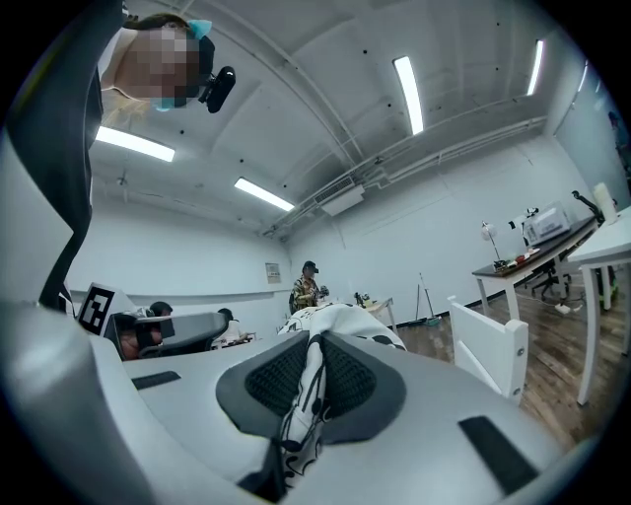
pixel (444, 207) distance from viewpoint	7.7 ft
farther one between pixel (344, 149) and pixel (372, 197)	Pixel (372, 197)
distance from camera to pixel (340, 134)	7.4 ft
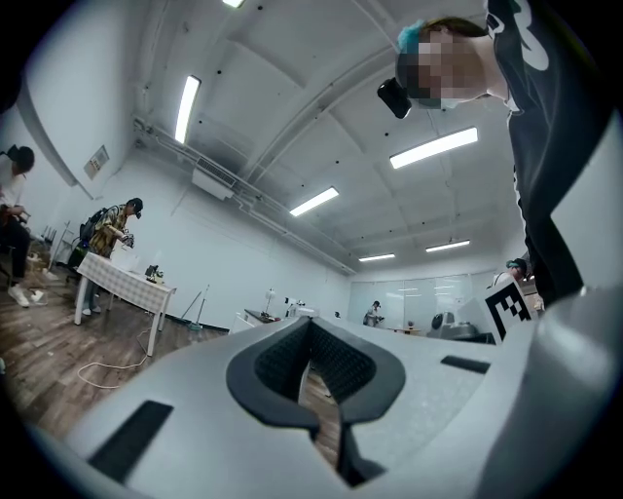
pixel (186, 221) distance from viewpoint	8.8 ft
farther one between pixel (390, 225) and pixel (431, 184)	Pixel (390, 225)
distance from camera to pixel (348, 277)	21.3 ft
